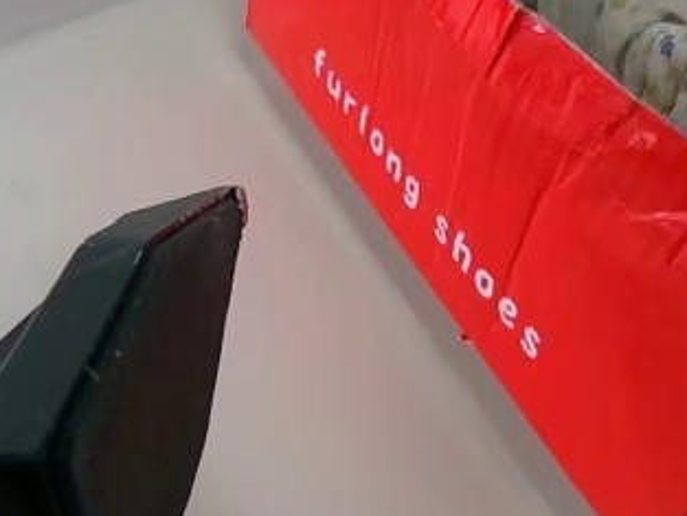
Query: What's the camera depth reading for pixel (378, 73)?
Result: The distance between the camera and pixel (378, 73) comes out to 20.9 cm.
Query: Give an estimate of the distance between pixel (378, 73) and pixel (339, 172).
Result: Taking depth into account, pixel (378, 73) and pixel (339, 172) are 3.8 cm apart.
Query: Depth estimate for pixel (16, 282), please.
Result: Pixel (16, 282) sits 20.3 cm from the camera.
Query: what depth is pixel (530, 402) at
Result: The z-distance from the camera to pixel (530, 402) is 19.2 cm.
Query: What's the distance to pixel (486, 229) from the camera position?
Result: The camera is separated from pixel (486, 229) by 19.0 cm.
